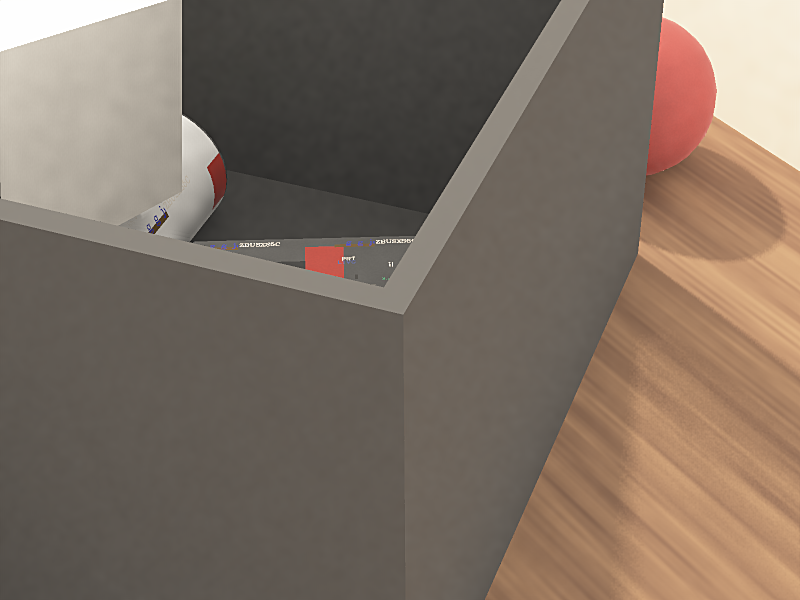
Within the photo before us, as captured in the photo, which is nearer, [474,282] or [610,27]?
[474,282]

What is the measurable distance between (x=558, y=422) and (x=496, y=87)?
0.440 feet

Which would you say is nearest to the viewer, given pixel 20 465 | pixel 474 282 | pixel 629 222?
pixel 474 282

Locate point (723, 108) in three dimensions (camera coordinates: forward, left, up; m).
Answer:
(0.993, -0.190, 0.113)

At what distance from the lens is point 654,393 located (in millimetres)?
605

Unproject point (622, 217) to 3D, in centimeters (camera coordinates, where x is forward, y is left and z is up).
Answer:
(61.6, -8.1, 3.0)

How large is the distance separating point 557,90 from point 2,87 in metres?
0.158

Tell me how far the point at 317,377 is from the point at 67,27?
18.0 cm

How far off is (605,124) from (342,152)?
0.163 metres

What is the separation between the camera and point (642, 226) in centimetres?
68.2

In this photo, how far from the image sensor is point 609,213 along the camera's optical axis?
0.588 meters

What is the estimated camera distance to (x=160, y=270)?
1.287ft

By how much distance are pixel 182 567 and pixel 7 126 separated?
0.453ft

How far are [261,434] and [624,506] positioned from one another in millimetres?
186

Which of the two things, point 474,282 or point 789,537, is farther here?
point 789,537

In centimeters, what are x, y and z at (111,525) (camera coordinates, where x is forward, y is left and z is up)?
(45.9, 7.8, -6.1)

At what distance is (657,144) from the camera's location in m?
0.675

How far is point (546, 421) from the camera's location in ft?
1.846

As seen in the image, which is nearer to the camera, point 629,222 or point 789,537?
point 789,537

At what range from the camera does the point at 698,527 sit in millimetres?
554

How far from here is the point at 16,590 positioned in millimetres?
495

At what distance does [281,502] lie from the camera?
42.7 centimetres

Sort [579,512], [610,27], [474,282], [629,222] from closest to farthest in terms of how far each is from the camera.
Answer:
[474,282], [610,27], [579,512], [629,222]
